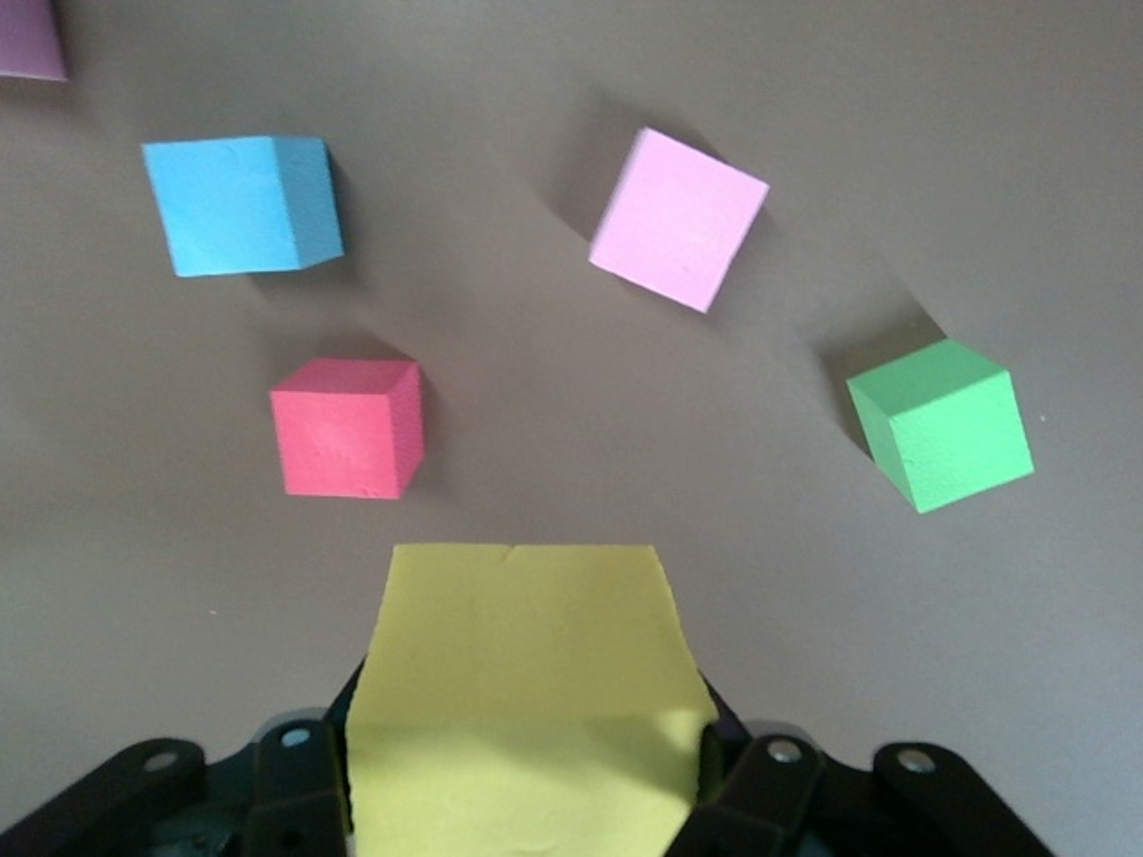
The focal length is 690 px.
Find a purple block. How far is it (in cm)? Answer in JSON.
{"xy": [33, 49], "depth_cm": 33.5}
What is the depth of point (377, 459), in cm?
36.6
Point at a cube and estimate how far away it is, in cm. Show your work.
Location: (247, 206)
Edge pixels: (159, 210), (332, 200)
Span in pixels = √((332 − 159)² + (210 − 200)²) = 173 px
Real span ≈ 8.1 cm
Depth = focal length × real span / span in pixels = 690 × 8.1 / 173 = 32.3 cm
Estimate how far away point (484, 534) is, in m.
0.449
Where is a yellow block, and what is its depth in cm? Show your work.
Location: (529, 713)
Edge pixels: (354, 700), (709, 700)
Span in pixels = 709 − 354 = 355 px
Real span ≈ 6.2 cm
Depth = focal length × real span / span in pixels = 690 × 6.2 / 355 = 12.1 cm
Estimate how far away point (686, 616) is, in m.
0.468
